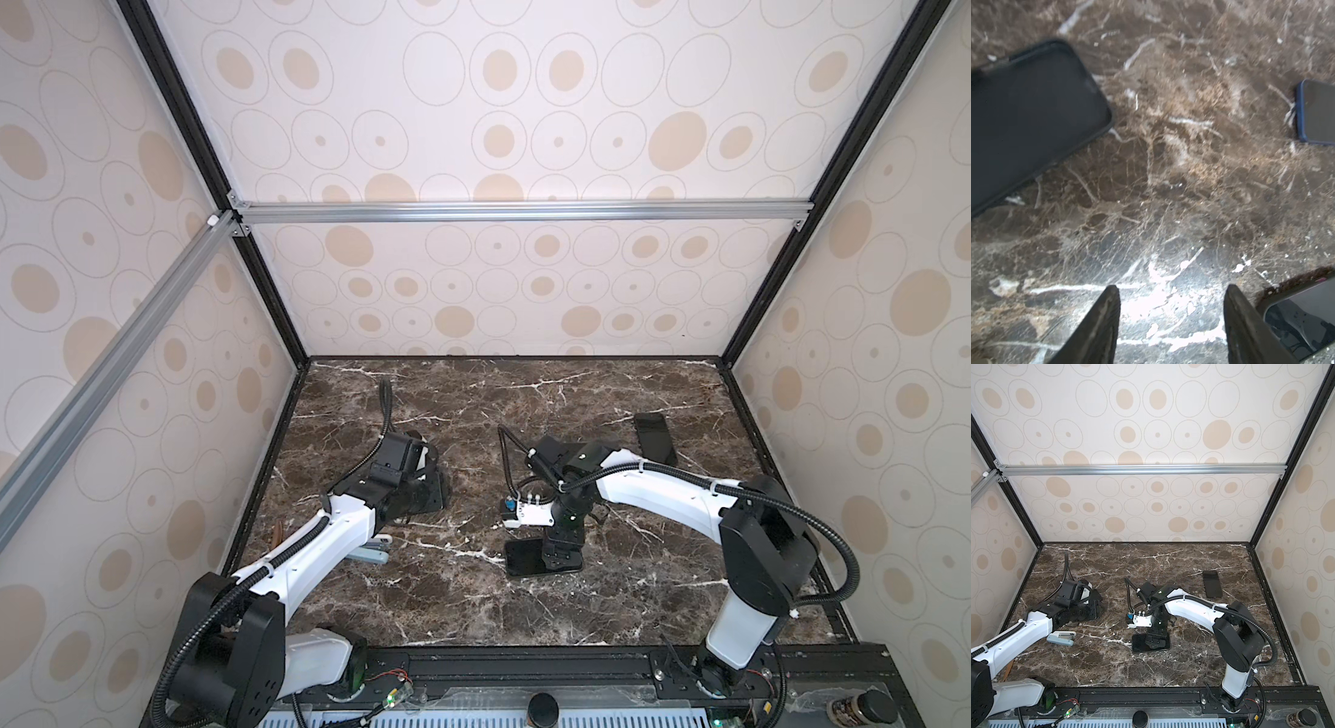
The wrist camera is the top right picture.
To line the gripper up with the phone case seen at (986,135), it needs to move 13 cm left.
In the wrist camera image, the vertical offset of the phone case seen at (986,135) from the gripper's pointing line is 5 cm up.
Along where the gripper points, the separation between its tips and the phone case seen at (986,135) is 8 cm.
